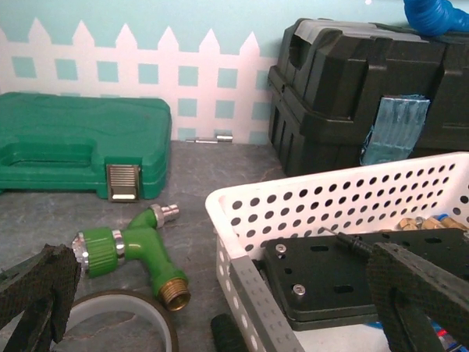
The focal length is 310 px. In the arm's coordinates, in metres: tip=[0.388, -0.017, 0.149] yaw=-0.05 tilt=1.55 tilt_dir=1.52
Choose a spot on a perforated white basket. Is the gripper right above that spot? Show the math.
Perforated white basket: at (367, 199)
Spot straight below the gripper: below the picture
Offset right in the picture ≈ 0.131 m
Offset up in the picture ≈ 0.180 m
Picture right, in the arm's axes = (cos(yaw), sin(yaw)) = (cos(-0.05), sin(-0.05)) = (0.999, -0.050)
Picture up, in the arm's axes = (-sin(yaw), cos(yaw)) = (0.050, 0.999)
Move = offset right · picture right + offset up · picture up = 0.131 · (0.999, -0.050) + 0.180 · (0.050, 0.999) = (0.140, 0.173) m
New position = tip + move = (0.388, -0.017) + (0.140, 0.173) = (0.528, 0.156) m
Length of the move = √(0.140² + 0.173²) = 0.223 m
Lined up (within 0.02 m)? 0.223 ≥ 0.02, so no
